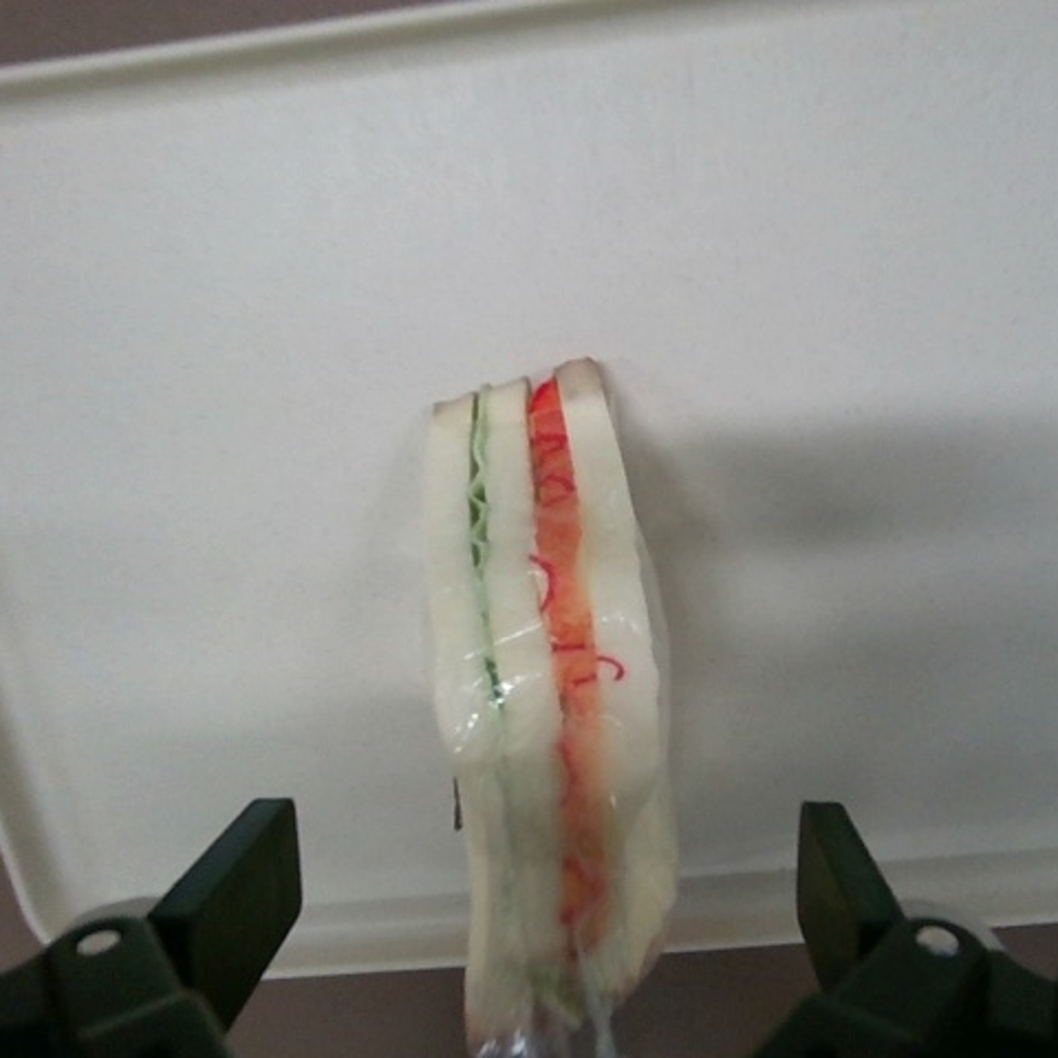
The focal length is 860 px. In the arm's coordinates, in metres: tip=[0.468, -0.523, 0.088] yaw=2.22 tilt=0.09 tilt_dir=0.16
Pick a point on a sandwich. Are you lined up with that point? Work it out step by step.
Sandwich: at (547, 660)
Going straight down, the gripper lands at: (561, 783)
Error right in the picture ≈ -0.004 m
Error up in the picture ≈ 0.023 m
Picture right, in the arm's axes = (cos(yaw), sin(yaw)) = (cos(2.22), sin(2.22)) = (-0.605, 0.797)
Picture up, in the arm's axes = (-sin(yaw), cos(yaw)) = (-0.797, -0.605)
Move = error right × picture right + error up × picture up = -0.004 × (-0.605, 0.797) + 0.023 × (-0.797, -0.605) = (-0.016, -0.017) m
Target = tip + move = (0.468, -0.523) + (-0.016, -0.017) = (0.452, -0.540) m
Distance to move = √((-0.016)² + (-0.017)²) = 0.023 m
Lined up (within 0.02 m)? 0.023 ≥ 0.02, so no
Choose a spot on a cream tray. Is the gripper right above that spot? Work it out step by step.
Cream tray: at (966, 333)
Going straight down, the gripper lands at: (561, 783)
Error right in the picture ≈ 0.102 m
Error up in the picture ≈ 0.087 m
Picture right, in the arm's axes = (cos(yaw), sin(yaw)) = (cos(2.22), sin(2.22)) = (-0.605, 0.797)
Picture up, in the arm's axes = (-sin(yaw), cos(yaw)) = (-0.797, -0.605)
Move = error right × picture right + error up × picture up = 0.102 × (-0.605, 0.797) + 0.087 × (-0.797, -0.605) = (-0.131, 0.029) m
Target = tip + move = (0.468, -0.523) + (-0.131, 0.029) = (0.337, -0.494) m
Distance to move = √((-0.131)² + 0.029²) = 0.134 m
Lined up (within 0.02 m)? 0.134 ≥ 0.02, so no
